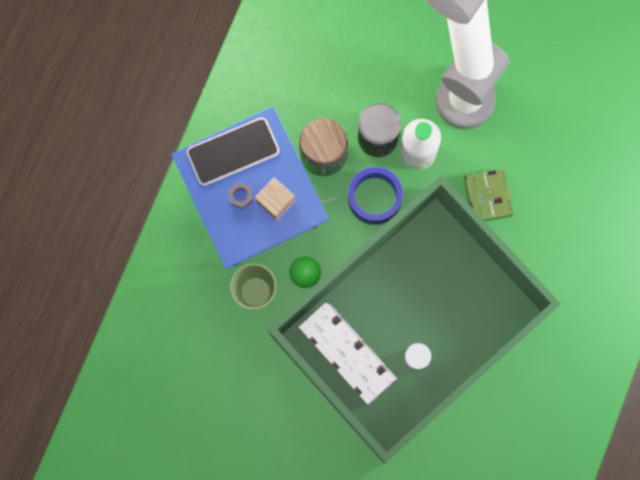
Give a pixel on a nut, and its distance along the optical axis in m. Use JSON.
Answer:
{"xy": [235, 190], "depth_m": 2.355}

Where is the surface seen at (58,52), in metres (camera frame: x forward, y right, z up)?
(3.176, -0.603, 0.433)

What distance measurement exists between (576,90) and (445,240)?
371mm

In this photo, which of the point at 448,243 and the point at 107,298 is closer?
the point at 448,243

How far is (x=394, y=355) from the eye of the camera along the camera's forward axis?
2.435 meters

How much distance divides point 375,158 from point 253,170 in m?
0.250

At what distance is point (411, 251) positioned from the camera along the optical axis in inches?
97.11

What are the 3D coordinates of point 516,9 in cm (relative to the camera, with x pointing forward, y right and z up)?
(254.6, 36.4, 42.6)

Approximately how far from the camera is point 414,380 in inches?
95.54

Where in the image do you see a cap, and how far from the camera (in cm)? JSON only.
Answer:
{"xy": [417, 356], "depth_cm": 240.3}

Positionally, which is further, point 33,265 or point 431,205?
point 33,265

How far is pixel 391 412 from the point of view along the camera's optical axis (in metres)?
2.417

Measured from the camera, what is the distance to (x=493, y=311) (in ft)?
8.026

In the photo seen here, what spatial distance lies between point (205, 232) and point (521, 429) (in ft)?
2.169

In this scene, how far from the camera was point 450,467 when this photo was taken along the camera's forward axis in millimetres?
2403

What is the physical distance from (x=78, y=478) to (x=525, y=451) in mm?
783

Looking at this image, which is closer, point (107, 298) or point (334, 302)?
point (334, 302)

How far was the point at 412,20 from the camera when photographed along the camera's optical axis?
2.545m

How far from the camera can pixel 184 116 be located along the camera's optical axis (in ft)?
10.323
